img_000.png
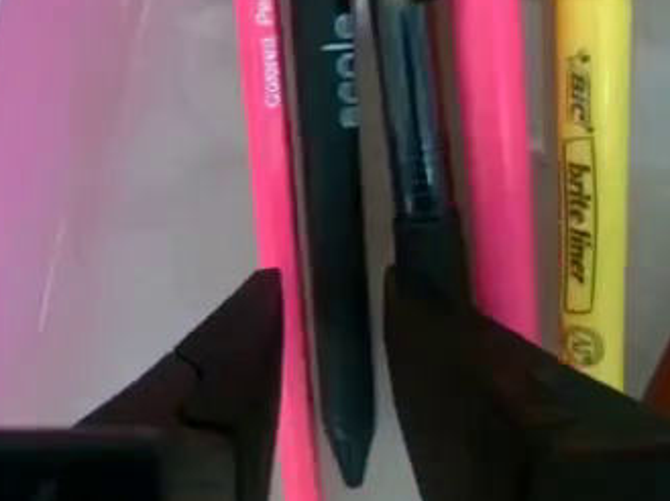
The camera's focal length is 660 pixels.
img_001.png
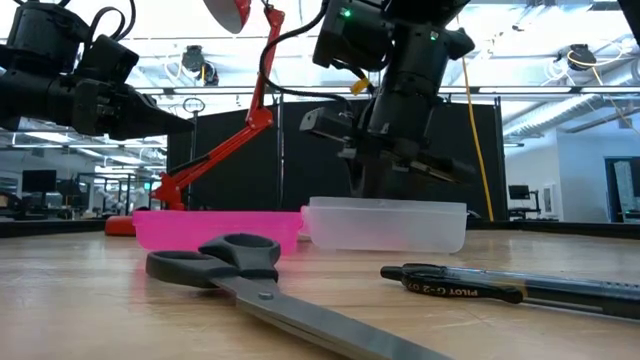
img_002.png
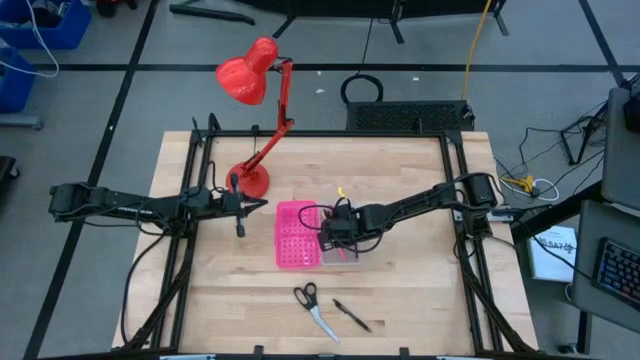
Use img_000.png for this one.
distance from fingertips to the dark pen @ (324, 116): 0.029 m
